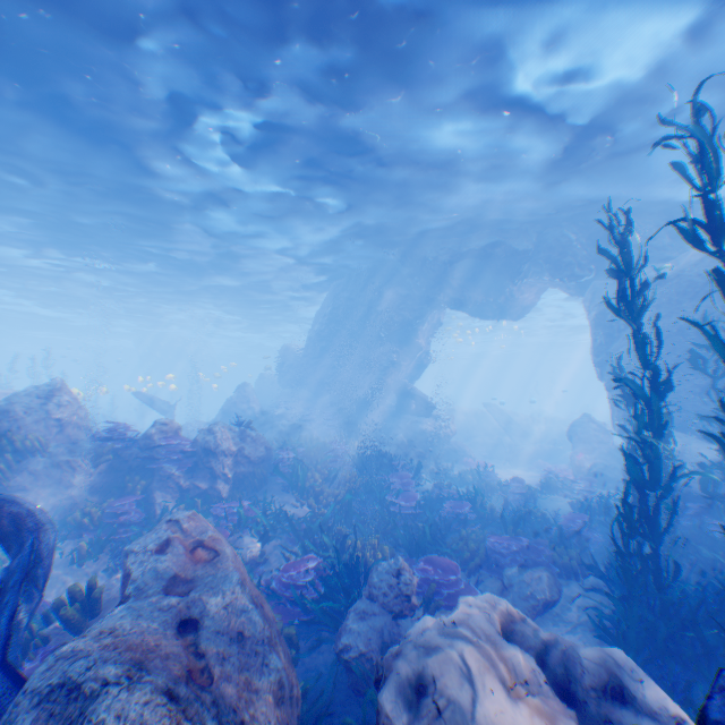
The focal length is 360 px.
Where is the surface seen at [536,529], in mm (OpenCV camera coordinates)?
(5505, 5290, 11477)

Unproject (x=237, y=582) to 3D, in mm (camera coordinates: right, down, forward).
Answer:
(-1764, 3106, 5109)

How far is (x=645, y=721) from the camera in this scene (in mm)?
3473

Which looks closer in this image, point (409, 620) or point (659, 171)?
point (409, 620)

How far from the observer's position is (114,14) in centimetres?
810

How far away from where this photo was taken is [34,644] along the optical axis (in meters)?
5.71

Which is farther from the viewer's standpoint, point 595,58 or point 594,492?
point 594,492

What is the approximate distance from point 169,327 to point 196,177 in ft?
125

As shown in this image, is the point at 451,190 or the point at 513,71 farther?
the point at 451,190

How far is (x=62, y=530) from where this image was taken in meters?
8.97

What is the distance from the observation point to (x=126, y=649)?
351 centimetres

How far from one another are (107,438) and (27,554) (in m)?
6.49

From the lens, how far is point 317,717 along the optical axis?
5078mm

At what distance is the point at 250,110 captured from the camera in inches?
424

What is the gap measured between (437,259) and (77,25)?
15.3 metres

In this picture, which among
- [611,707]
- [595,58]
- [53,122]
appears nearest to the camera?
[611,707]

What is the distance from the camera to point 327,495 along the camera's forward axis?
38.8ft

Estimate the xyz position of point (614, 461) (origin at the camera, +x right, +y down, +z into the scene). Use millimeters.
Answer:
(12657, 4977, 18203)

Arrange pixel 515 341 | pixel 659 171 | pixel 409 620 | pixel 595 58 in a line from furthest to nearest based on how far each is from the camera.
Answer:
pixel 515 341
pixel 659 171
pixel 595 58
pixel 409 620

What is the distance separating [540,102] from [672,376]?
448 inches

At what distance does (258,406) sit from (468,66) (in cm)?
2138

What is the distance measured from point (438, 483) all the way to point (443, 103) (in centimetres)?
1312

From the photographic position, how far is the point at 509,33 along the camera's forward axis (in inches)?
330
